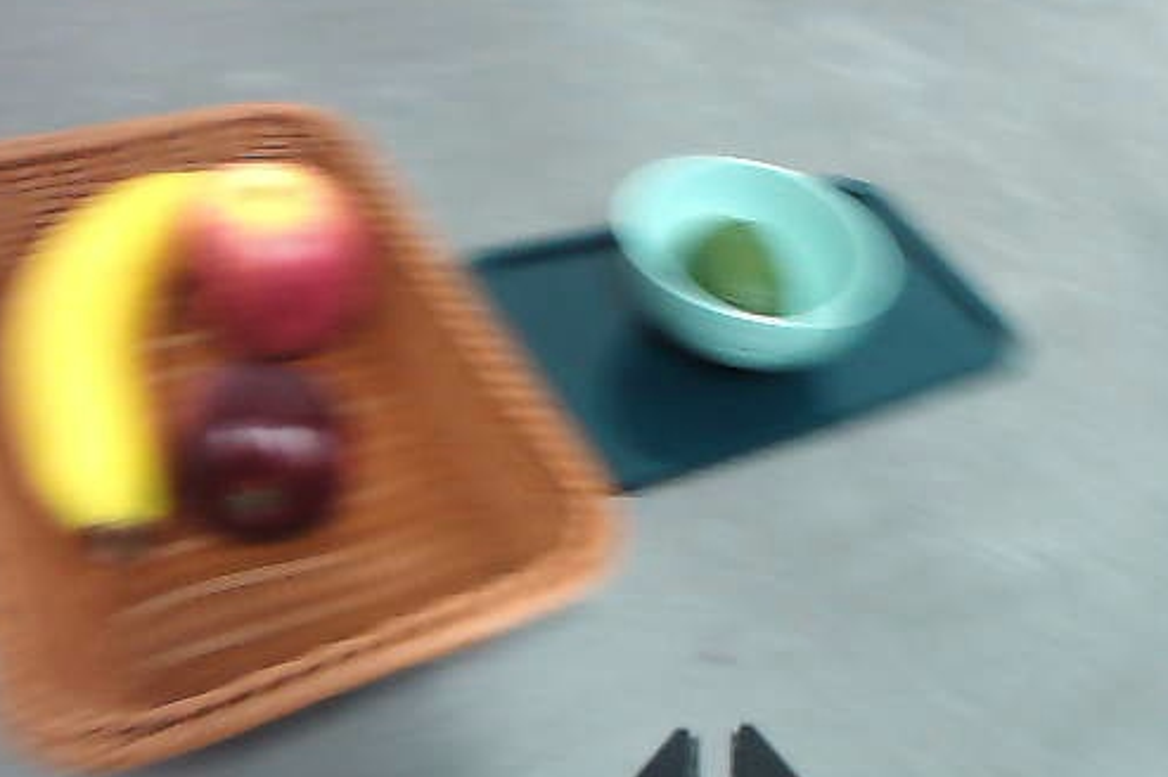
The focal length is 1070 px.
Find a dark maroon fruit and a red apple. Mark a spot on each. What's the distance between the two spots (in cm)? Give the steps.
Dark maroon fruit: at (259, 446), depth ≈ 37.0 cm
Red apple: at (280, 245), depth ≈ 42.1 cm
Difference in the image plane ≈ 8.2 cm
Depth difference = 42.1 - 37.0 = 5.1 cm
Straight-line distance = √(difference in the image plane² + depth difference²) = √(8.2² + 5.1²) = 9.7 cm
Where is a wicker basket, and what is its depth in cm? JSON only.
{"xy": [470, 524], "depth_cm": 42.6}
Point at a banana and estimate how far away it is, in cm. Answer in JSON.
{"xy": [86, 292], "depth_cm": 41.4}
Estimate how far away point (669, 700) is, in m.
0.41
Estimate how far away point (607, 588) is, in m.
0.43
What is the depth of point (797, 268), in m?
0.54
